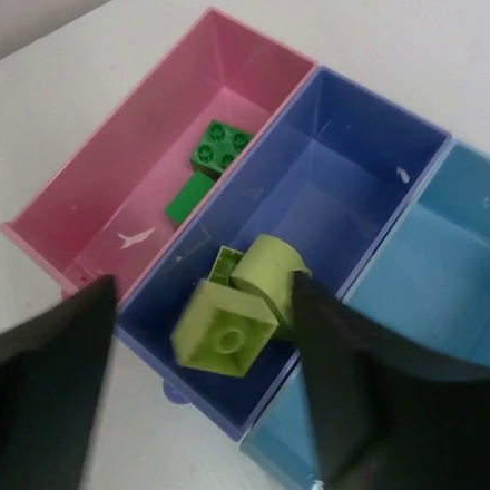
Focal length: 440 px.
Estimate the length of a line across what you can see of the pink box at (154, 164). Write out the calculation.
Physical size ≈ 16.5 cm
Endpoints: (50, 274), (274, 40)
Apparent size = √((274 − 50)² + (274 − 40)²) = 324 px
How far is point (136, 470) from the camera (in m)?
0.236
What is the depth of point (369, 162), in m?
0.265
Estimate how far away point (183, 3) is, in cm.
34.6
